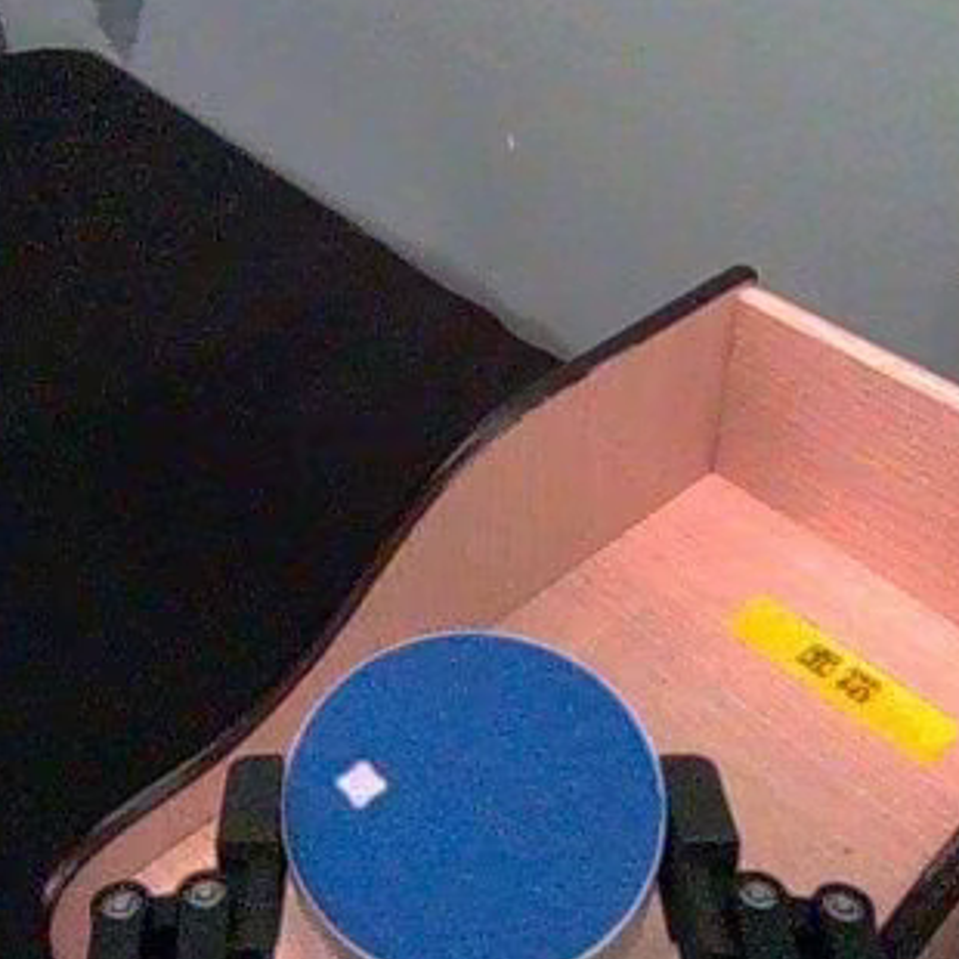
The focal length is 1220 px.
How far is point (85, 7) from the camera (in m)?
0.729
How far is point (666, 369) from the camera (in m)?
0.264
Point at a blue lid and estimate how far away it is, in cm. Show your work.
Location: (474, 808)
Edge pixels: (283, 812), (666, 812)
Apparent size = 666 - 283 = 383 px
Real size ≈ 4.7 cm
Depth = focal length × real size / apparent size = 1220 × 4.7 / 383 = 15.0 cm
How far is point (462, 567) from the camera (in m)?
0.248
